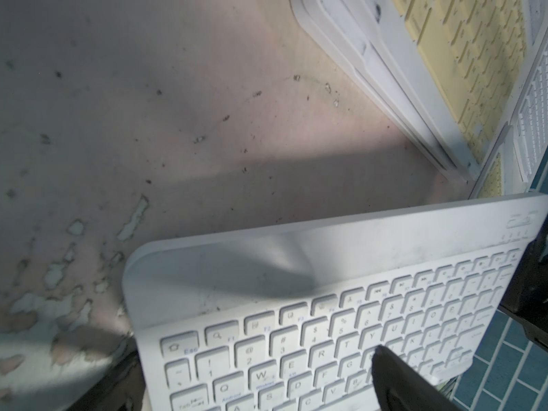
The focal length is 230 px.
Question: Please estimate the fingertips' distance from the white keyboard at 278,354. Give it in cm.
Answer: I'd put it at 2.0 cm.

